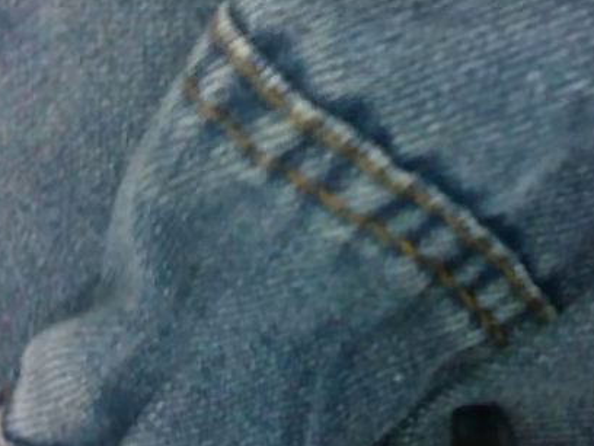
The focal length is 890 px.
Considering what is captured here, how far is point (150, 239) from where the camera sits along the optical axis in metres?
0.119

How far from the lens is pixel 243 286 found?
118 mm

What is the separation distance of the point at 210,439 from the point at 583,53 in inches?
2.71

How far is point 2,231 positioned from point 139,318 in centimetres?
2.2

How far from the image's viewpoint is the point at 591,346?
0.110 m

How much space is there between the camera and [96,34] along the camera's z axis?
11.9 centimetres

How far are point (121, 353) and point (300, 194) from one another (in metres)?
0.033

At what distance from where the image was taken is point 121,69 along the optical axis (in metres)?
0.119

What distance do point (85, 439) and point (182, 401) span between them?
0.61 inches

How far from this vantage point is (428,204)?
0.363 ft

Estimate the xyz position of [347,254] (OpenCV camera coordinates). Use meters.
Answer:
(0.006, 0.004, 0.115)

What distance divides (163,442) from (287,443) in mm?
17

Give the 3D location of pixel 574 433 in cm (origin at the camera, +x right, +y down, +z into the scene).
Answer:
(3.6, 2.7, 11.3)

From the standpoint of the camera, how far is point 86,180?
0.123m

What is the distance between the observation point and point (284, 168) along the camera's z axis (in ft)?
0.374

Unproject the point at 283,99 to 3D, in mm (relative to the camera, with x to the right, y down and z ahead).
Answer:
(-2, -15, 111)

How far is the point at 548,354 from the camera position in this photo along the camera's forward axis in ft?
0.367
